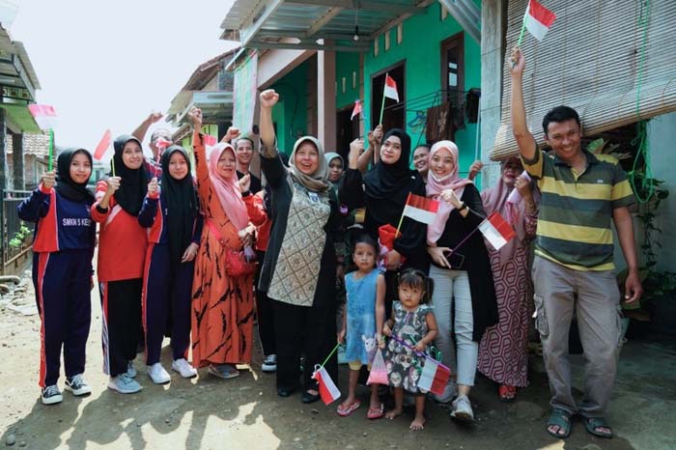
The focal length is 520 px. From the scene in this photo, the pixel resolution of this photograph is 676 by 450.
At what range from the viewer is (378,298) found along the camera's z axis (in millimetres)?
3166

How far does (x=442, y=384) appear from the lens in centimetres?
293

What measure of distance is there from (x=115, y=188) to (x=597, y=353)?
2989 mm

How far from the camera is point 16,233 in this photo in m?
8.49

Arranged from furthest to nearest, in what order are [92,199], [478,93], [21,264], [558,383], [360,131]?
[21,264]
[360,131]
[478,93]
[92,199]
[558,383]

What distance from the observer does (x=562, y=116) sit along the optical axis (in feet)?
9.05

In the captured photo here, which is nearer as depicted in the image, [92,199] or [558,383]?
[558,383]

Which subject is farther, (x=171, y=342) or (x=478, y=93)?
(x=478, y=93)

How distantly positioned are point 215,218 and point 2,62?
732 centimetres

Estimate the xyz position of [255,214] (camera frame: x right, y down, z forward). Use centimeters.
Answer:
(-62, -8, 392)

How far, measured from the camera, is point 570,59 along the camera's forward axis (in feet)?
9.98

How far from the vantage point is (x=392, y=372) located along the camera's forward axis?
301cm

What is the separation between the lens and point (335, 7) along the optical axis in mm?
5863

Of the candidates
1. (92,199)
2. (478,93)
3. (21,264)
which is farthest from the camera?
(21,264)

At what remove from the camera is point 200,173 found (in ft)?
12.1

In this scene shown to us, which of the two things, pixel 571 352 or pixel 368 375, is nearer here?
pixel 368 375

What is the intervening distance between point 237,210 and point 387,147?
124 cm

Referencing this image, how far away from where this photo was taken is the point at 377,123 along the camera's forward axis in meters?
7.23

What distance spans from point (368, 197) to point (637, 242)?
2860 mm

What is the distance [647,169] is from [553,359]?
1168 millimetres

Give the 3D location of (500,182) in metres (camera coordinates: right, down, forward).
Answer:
(1.09, -0.29, 3.46)

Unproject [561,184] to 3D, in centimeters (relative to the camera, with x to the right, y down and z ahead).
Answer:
(123, -22, 285)

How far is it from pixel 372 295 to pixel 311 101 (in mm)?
8559
